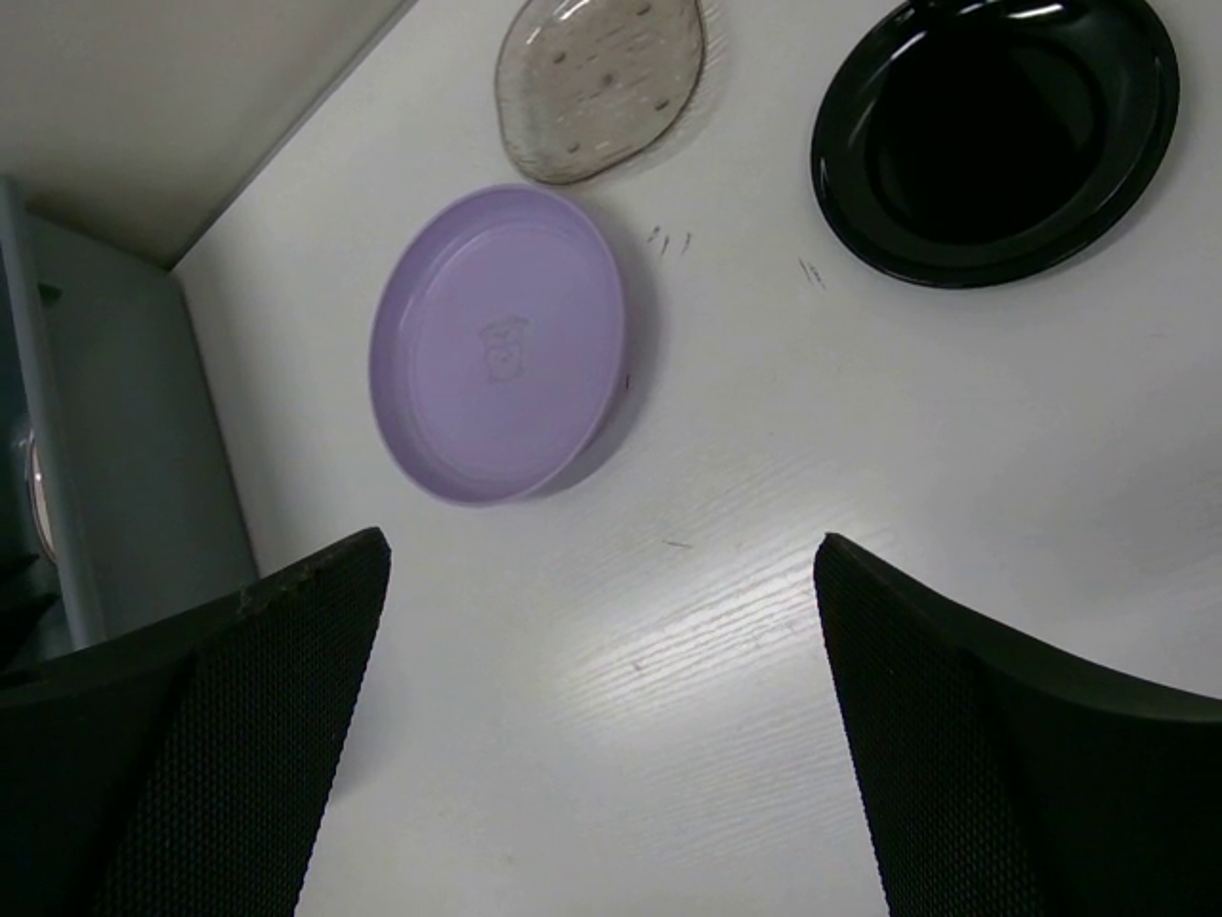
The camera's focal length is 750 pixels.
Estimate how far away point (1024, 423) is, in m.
0.332
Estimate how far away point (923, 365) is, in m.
0.355
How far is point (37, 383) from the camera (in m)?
0.484
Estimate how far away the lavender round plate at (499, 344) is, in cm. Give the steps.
Actual size ≈ 19.8 cm
Edges: (498, 188), (498, 501)
Size in the image = 501 - 188 = 313 px
Depth = focal length · actual size / size in the image = 750 · 19.8 / 313 = 47.4 cm
